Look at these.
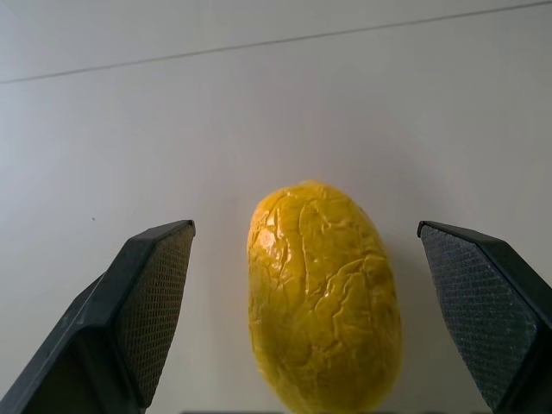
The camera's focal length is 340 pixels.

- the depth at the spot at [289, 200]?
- Around 10.7 cm.
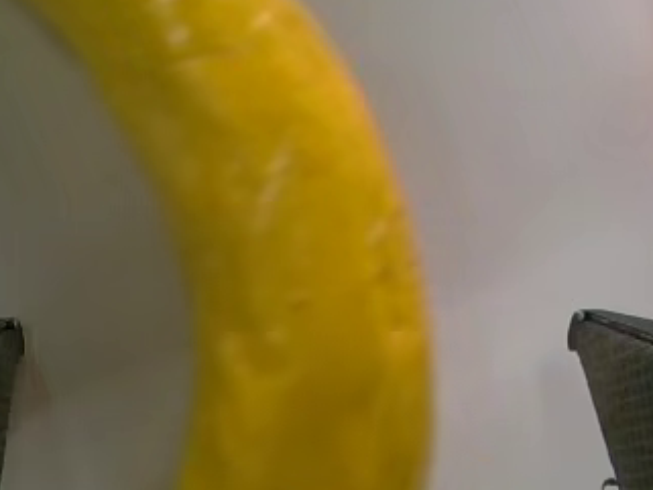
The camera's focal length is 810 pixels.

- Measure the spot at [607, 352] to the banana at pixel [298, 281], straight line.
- Around 4.2 cm.
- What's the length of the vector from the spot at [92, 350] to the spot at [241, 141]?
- Around 3.9 cm.
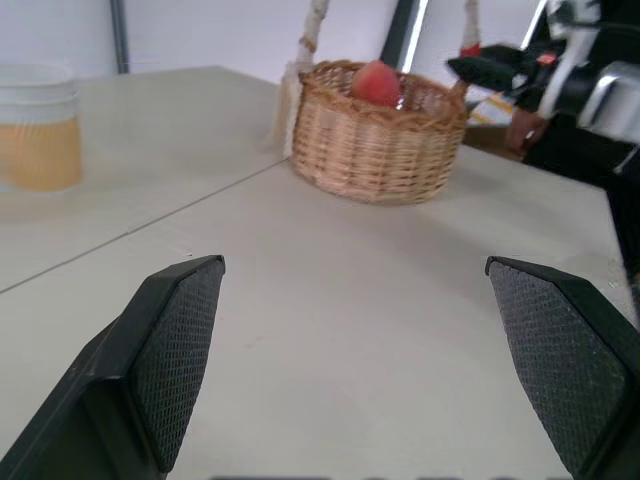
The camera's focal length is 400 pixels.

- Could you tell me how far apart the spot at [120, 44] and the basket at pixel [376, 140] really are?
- Around 71.3 cm.
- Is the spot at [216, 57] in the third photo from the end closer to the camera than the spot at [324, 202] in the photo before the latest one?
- No.
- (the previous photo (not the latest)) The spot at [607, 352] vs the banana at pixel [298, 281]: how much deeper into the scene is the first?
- Around 2.1 cm.
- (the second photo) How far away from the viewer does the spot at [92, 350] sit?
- Around 9.9 cm.
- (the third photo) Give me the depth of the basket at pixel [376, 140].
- Around 39.1 cm.
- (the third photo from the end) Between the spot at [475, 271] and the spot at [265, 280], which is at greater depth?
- The spot at [265, 280].
